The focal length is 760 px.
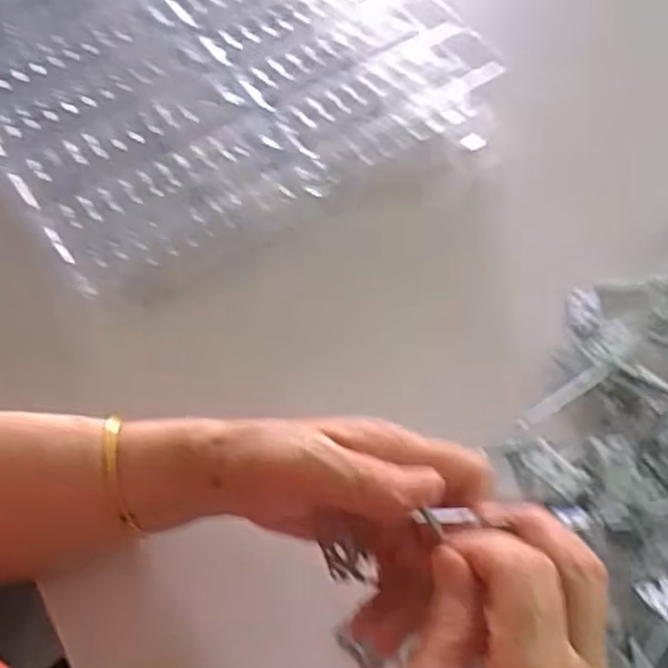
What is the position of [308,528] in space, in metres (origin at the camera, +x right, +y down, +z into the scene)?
(-0.012, 0.099, 0.373)

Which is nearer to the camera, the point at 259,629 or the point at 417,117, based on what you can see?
the point at 259,629

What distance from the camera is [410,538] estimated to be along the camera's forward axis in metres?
0.351

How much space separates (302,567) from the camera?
1.383 feet

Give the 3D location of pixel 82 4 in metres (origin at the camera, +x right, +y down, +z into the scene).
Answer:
(-0.197, -0.249, 0.682)

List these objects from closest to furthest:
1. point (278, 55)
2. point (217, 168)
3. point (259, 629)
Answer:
1. point (259, 629)
2. point (217, 168)
3. point (278, 55)

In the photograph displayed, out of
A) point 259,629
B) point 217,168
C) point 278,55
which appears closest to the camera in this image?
point 259,629

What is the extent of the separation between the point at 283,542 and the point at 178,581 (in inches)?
2.59

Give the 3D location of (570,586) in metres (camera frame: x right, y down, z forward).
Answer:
(0.087, 0.093, 0.265)

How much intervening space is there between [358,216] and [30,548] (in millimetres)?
313

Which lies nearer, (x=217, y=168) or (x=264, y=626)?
(x=264, y=626)

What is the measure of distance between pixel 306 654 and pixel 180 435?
0.466ft

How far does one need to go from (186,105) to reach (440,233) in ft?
0.680

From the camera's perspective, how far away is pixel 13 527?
40.3cm

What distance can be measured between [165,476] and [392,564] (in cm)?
12.2

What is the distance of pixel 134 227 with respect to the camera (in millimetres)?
538

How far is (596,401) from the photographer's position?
473 mm

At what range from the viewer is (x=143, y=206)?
0.549 metres

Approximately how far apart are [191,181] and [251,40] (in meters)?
0.161

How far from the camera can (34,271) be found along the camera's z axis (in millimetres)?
584

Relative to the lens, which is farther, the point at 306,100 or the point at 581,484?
the point at 306,100

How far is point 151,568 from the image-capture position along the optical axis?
429 mm

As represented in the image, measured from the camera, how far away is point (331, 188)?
0.564 meters
